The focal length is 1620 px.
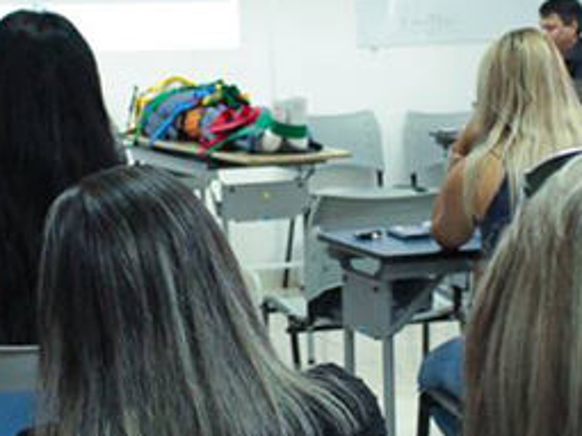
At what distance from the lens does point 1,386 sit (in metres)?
2.70

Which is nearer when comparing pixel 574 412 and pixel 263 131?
pixel 574 412

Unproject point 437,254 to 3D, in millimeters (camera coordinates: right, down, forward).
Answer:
(379, 94, 4238)

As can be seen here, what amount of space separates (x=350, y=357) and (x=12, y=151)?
219cm

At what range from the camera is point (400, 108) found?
30.0 ft

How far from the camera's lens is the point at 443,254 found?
4.24 m

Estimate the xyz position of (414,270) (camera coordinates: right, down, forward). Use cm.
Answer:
(32, 14, 424)

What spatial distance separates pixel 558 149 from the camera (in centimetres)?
411

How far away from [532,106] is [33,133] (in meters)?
1.67

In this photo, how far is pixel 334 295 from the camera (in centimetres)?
500

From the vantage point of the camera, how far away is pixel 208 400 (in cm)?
169

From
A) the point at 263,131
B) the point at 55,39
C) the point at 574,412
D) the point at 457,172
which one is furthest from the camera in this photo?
the point at 263,131

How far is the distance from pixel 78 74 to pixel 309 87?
20.2 ft

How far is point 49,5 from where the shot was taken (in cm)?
851

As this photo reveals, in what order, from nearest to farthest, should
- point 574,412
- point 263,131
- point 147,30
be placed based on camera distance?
point 574,412 → point 263,131 → point 147,30

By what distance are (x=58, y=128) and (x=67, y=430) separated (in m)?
1.24

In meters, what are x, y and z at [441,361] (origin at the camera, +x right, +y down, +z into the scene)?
(0.32, 0.31, 3.53)

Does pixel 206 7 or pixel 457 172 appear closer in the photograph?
pixel 457 172

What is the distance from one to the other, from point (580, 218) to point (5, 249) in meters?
1.78

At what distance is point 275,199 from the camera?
6.54 meters

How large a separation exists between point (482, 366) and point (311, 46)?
25.8 ft

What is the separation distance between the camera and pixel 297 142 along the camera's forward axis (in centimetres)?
651
